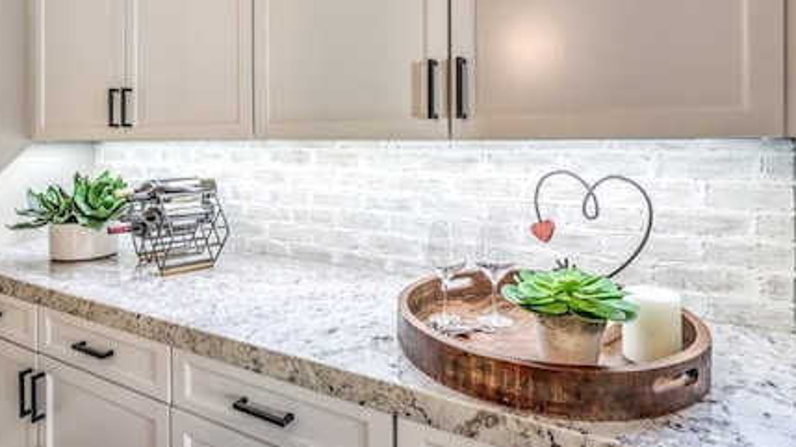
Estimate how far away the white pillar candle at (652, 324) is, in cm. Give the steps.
Opposite edges: (648, 285), (648, 362)
True size ≈ 13.7 cm
Size in the image = 362 − 285 = 77 px
Focal length ≈ 540 px
Depth = focal length × true size / size in the image = 540 × 13.7 / 77 = 96.1 cm
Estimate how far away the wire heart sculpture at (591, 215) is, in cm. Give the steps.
Opposite edges: (531, 222), (654, 222)
True size ≈ 31.7 cm
Size in the image = 654 − 531 = 123 px
Depth = focal length × true size / size in the image = 540 × 31.7 / 123 = 139.2 cm
